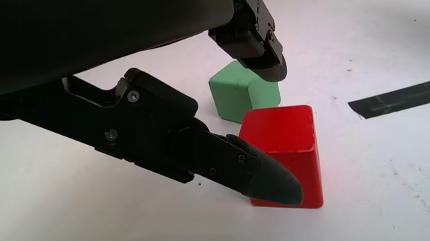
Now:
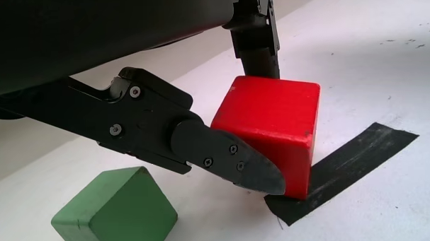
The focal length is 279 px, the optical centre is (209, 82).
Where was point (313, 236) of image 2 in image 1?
[374, 126]
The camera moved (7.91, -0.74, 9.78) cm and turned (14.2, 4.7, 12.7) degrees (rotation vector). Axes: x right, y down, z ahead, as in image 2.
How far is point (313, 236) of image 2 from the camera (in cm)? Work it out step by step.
Match in image 1: (374, 126)
Lens distortion: small
Without the rotation = (374, 126) rotated by (-14.2, -4.7, -12.7) degrees = (366, 160)
Shift in y = 160 − 236 = -76 px
Pixels from centre = 160 − 82 = 78 px
Depth = (focal length × move down − pixels from centre × move ahead) ÷ shift = (279 × (-0.74) − 78 × 9.78) ÷ (-76) = (-206.46 − 762.84) ÷ (-76) = -969.3 ÷ (-76) = 12.8 cm
